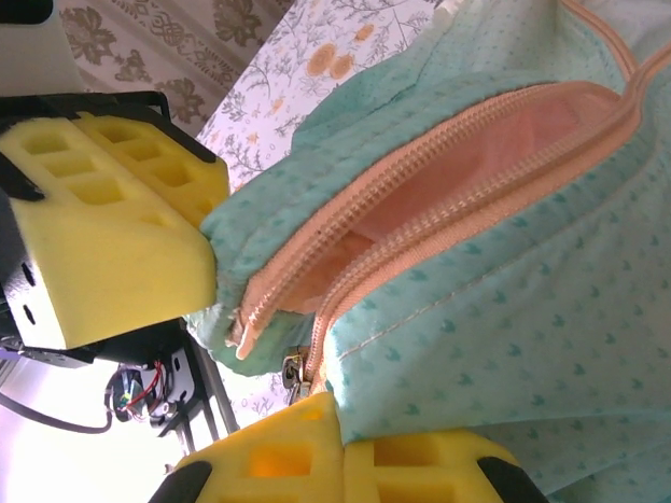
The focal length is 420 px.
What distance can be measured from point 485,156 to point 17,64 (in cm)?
13.0

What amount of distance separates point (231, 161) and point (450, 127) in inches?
17.30

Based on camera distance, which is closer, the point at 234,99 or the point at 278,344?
the point at 278,344

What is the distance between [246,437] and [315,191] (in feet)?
0.153

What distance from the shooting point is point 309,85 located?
440mm

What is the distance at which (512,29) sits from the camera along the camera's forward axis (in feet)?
0.832

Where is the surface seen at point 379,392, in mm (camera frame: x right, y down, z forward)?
(7, 22, 67)

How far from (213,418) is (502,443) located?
0.324 m

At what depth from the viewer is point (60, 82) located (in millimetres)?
129

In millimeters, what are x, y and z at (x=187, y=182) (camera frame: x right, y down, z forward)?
(-39, -18, 111)

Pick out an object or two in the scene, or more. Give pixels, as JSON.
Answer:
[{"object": "metal slider", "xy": [294, 371]}]

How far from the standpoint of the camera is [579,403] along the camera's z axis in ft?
0.250

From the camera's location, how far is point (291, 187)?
3.42 inches

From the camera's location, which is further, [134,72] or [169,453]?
[134,72]

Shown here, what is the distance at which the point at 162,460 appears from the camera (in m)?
0.375

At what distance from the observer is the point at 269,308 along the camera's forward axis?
8.4 cm

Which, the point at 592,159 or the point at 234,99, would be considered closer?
the point at 592,159

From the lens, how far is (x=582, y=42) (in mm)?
240
